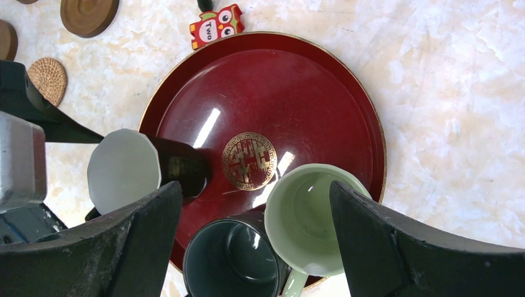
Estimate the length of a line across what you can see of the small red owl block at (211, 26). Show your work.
Real size ≈ 6.8 cm
Edge pixels: (191, 34), (240, 15)
Size in pixels = sqrt((240 - 191)^2 + (34 - 15)^2) = 53 px
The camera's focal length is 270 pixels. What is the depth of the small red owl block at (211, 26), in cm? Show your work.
Distance from the camera = focal length * real size / size in pixels = 270 * 6.8 / 53 = 34.6 cm
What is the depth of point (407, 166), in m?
0.278
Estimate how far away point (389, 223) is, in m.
0.087
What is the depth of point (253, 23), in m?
0.344
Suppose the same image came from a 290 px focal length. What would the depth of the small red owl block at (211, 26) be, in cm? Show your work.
Distance from the camera = focal length * real size / size in pixels = 290 * 6.8 / 53 = 37.2 cm
